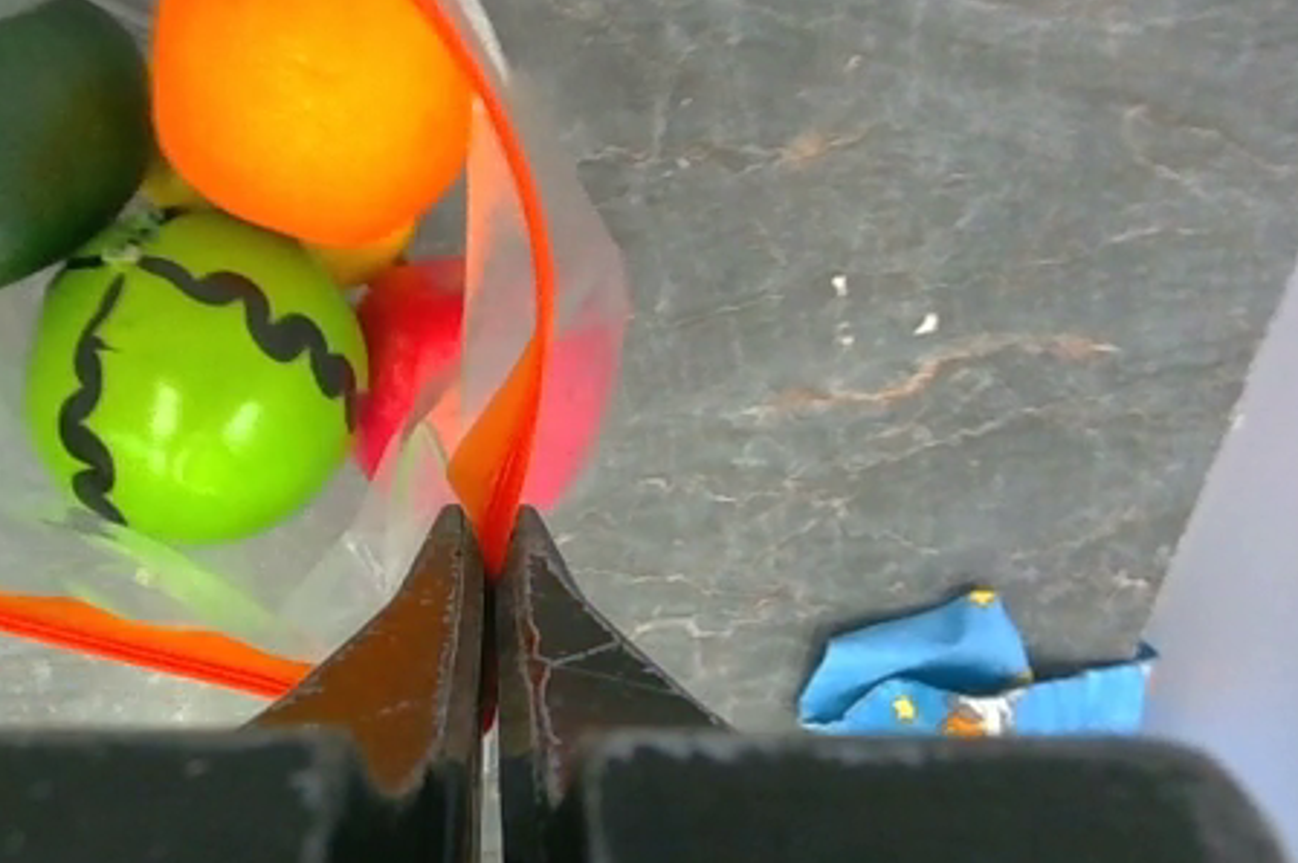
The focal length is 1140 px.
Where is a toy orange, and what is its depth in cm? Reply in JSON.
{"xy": [311, 99], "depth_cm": 23.1}
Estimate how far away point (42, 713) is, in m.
0.402
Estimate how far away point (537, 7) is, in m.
0.394
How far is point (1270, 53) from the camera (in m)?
0.487
